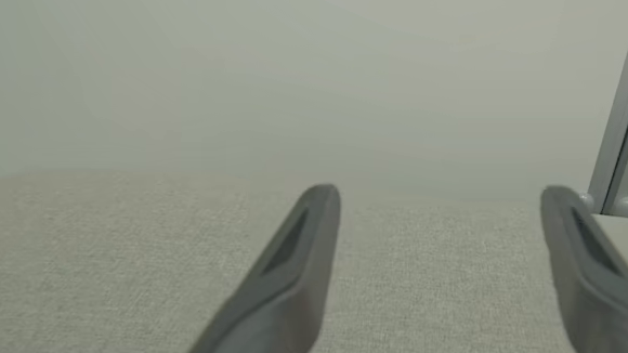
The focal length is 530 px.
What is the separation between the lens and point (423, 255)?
1.201 feet

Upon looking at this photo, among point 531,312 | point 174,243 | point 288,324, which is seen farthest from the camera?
point 174,243

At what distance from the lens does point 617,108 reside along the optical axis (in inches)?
24.98

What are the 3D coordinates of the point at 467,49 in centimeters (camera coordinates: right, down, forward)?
(19.2, -16.3, 65.1)

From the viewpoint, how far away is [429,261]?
35.8cm

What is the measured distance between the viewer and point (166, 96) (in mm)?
786

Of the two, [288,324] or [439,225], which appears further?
[439,225]

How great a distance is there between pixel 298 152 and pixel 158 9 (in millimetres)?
249

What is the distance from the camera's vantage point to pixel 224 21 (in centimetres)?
71.6

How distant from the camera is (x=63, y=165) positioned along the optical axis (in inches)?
34.49

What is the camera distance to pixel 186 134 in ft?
2.645

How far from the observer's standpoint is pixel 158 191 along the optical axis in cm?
47.2

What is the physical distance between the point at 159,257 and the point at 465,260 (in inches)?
7.85

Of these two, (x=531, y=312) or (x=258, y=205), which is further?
(x=258, y=205)

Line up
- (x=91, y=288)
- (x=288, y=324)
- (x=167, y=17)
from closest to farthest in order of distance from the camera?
1. (x=288, y=324)
2. (x=91, y=288)
3. (x=167, y=17)

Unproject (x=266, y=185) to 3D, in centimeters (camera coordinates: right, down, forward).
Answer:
(-3.8, 0.8, 48.7)

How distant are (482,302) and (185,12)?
1.840 feet

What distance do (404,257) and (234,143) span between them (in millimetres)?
473

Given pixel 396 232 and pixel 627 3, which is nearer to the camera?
pixel 396 232

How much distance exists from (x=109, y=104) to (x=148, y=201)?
1.336 feet

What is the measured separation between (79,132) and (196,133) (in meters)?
0.169

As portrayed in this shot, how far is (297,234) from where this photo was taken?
9.5 cm

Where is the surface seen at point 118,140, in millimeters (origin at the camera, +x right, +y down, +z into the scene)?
(-265, -52, 836)
